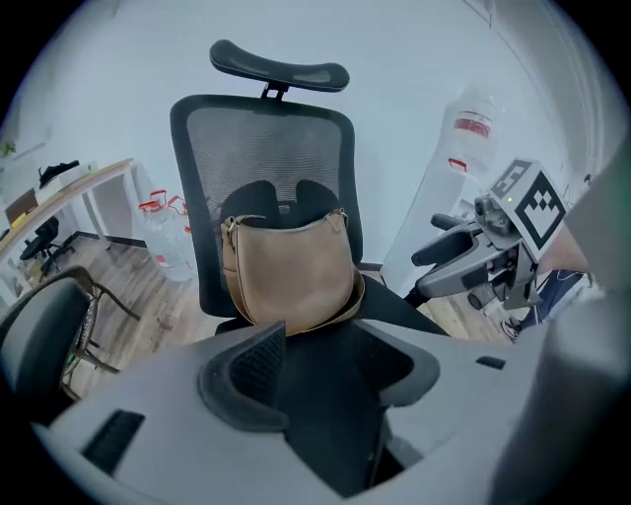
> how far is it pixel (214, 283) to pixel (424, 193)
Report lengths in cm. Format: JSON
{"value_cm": 98.2}
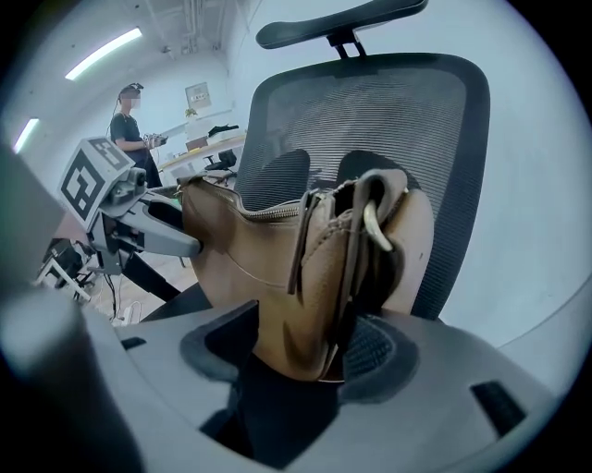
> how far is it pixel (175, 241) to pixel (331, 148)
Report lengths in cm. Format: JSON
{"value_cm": 24.5}
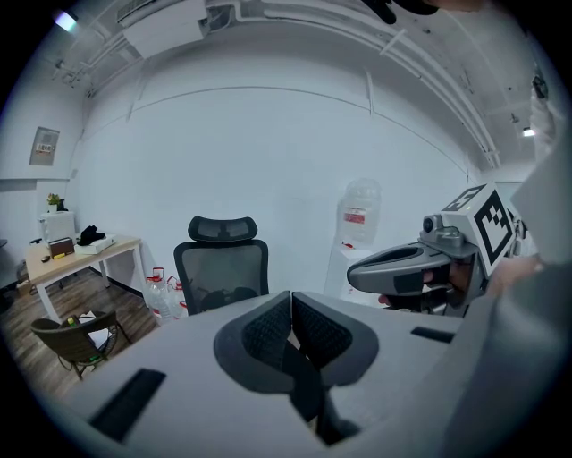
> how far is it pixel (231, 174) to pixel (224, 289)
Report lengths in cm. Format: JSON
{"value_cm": 75.9}
